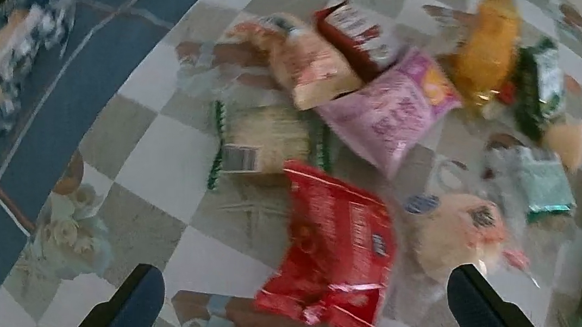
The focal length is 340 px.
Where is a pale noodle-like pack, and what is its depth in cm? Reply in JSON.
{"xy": [266, 140], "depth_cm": 26.7}
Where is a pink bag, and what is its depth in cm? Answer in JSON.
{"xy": [388, 113], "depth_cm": 25.7}
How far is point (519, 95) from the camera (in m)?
0.296
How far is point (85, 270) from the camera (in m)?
0.228
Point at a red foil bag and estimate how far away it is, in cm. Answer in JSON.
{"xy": [333, 260], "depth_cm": 21.3}
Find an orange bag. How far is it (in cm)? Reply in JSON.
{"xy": [491, 43], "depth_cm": 26.3}
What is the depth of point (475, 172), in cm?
28.0
